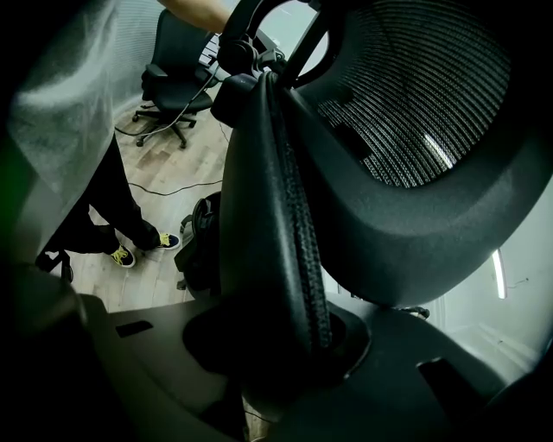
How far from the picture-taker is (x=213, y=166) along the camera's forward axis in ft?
3.87

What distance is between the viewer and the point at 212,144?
1239 millimetres

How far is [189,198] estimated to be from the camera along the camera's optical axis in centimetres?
92.9

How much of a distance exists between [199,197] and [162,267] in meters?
0.61

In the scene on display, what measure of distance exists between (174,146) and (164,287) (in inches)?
46.53

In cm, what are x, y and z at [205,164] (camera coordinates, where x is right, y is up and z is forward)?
(-70.2, 53.8, 111.3)

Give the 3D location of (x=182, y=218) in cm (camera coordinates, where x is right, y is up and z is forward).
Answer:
(-70.8, 0.9, 84.8)

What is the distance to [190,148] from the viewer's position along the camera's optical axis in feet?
3.42

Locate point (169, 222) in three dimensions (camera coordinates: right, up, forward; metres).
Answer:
(-0.769, -0.016, 0.775)

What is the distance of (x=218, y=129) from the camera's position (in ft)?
4.47

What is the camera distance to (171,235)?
726mm

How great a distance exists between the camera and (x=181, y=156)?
95.6 cm

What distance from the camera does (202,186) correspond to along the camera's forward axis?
1.04 metres

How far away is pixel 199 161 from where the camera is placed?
42.36 inches

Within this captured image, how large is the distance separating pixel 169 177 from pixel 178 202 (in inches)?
9.24

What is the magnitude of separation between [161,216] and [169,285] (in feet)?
1.56
